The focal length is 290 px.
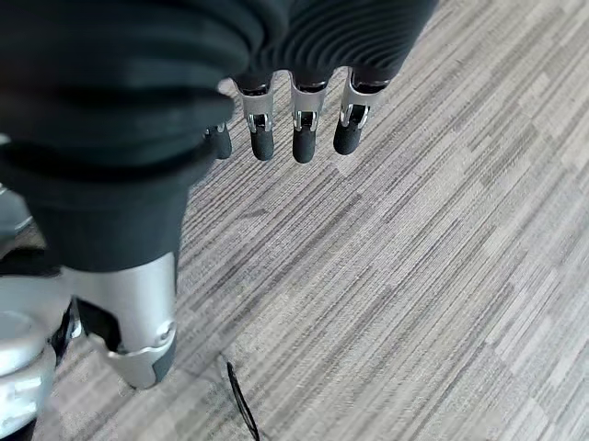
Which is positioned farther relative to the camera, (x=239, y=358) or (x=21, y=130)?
(x=239, y=358)

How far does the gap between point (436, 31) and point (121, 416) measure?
974 millimetres

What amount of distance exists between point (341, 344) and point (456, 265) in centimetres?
30.2

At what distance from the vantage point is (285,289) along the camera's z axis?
21.07 inches

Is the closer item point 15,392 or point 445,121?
point 15,392

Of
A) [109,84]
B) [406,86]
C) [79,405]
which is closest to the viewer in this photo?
[109,84]

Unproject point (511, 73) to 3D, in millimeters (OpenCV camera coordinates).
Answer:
(547, -381, 681)

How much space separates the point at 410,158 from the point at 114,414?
28.20 inches

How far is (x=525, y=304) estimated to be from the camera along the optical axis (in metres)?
0.66

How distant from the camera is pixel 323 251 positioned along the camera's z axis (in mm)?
556

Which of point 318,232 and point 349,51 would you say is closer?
point 349,51

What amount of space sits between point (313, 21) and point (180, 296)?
19.28 inches

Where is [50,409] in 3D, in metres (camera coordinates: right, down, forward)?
(-0.358, 0.273, 0.450)

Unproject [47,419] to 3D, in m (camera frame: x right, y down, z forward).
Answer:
(-0.362, 0.288, 0.449)

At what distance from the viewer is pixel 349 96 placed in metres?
0.12

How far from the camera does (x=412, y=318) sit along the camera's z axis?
23.26 inches

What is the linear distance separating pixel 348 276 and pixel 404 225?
16.2 centimetres

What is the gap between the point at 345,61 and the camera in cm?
8.3

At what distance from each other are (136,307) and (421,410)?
0.69 metres

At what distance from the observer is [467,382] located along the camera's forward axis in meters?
0.61

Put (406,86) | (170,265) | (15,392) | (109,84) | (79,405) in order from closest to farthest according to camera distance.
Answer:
(109,84) < (170,265) < (15,392) < (79,405) < (406,86)

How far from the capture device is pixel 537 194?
679 millimetres

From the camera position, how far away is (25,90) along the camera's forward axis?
0.04 m
